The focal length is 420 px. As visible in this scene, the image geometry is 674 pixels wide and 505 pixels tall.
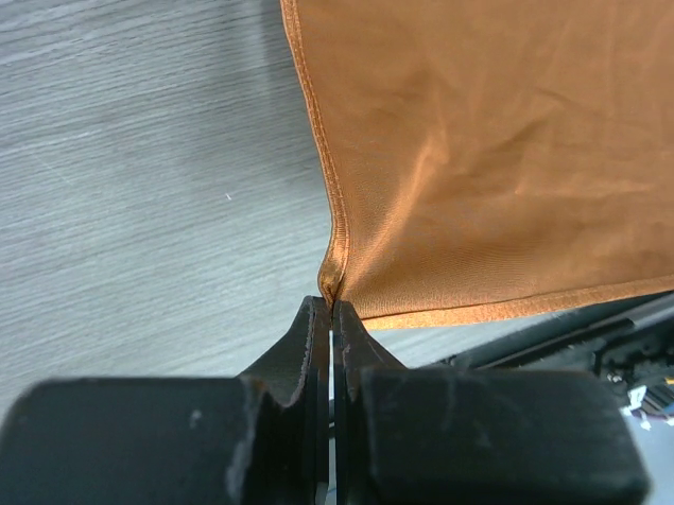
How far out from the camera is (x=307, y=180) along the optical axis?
0.24m

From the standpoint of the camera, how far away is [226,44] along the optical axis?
206mm

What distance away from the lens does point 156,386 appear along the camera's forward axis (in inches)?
1.33

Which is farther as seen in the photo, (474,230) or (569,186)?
(569,186)

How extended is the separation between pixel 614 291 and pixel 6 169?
0.32 meters

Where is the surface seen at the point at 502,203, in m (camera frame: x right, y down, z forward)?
(0.085, -0.025, 0.213)

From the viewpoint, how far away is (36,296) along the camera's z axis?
0.752 ft

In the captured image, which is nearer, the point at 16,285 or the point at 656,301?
the point at 16,285

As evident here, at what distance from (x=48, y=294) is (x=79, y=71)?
12.1 centimetres

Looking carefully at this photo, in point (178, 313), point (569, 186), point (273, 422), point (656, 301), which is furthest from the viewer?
point (656, 301)

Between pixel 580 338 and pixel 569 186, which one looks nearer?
pixel 569 186

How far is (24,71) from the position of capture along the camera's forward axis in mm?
188

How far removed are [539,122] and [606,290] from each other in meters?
0.10

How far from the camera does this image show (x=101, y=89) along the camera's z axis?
199 mm

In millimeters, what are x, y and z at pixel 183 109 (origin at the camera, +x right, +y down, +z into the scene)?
(-79, -73, 212)

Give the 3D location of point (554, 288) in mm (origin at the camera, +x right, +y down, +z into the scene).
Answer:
(115, 19, 218)

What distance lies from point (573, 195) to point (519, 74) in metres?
0.07

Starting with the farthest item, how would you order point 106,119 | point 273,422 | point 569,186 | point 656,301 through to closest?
point 656,301
point 569,186
point 106,119
point 273,422

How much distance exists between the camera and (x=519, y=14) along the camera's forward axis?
0.661ft

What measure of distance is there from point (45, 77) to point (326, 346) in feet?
0.63

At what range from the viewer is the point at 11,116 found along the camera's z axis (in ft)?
0.63

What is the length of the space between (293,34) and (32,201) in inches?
6.11

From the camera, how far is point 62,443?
31mm
